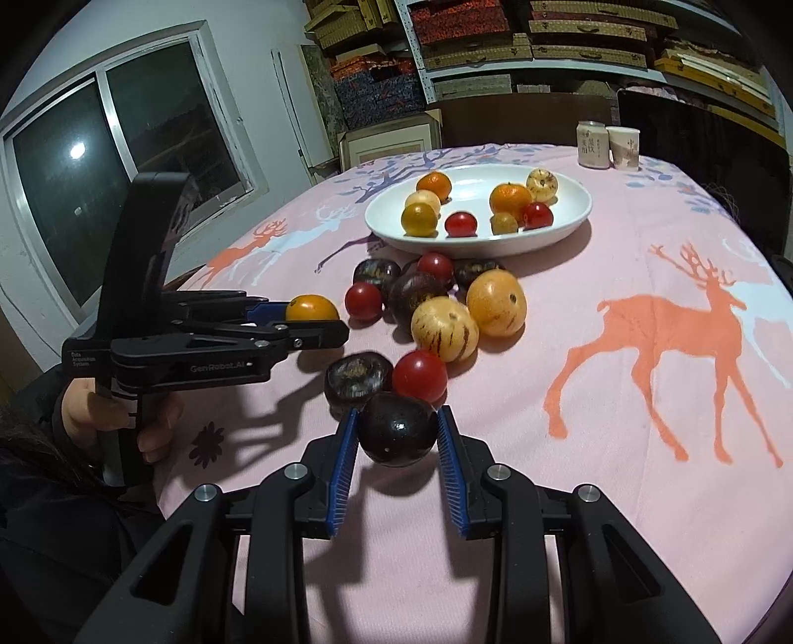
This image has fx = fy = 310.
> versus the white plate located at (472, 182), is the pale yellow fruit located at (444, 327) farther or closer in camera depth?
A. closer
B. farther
A
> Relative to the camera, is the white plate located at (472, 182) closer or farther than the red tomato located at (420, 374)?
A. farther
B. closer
A
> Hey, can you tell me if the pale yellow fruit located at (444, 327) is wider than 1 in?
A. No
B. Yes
B
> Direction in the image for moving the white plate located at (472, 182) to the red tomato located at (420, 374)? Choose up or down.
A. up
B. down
B
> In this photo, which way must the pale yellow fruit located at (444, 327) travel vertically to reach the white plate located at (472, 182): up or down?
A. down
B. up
B
